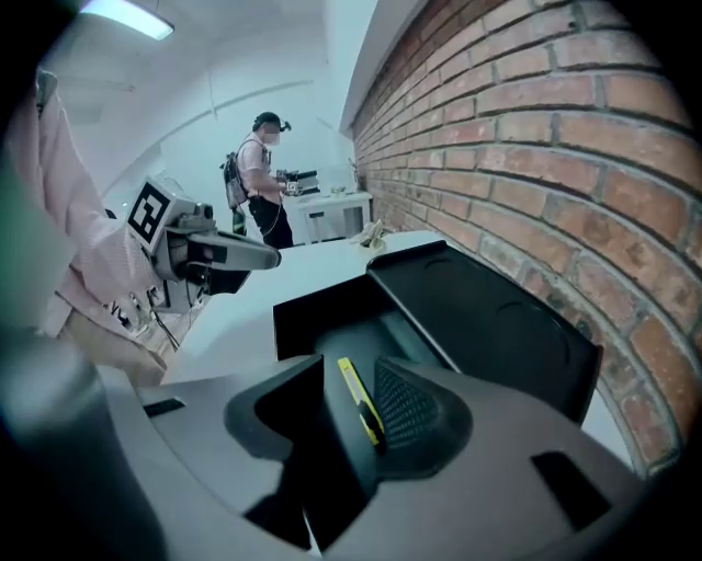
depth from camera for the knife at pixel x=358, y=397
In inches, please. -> About 5.4 inches from the camera.
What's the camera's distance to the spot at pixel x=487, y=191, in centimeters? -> 24.9 centimeters from the camera.
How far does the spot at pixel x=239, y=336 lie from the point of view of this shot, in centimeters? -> Approximately 22.1 centimeters.
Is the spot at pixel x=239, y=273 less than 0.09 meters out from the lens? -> No.
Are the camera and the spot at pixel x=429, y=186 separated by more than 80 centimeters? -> No.
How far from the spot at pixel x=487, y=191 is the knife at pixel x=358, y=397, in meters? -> Straight line: 0.401 meters.
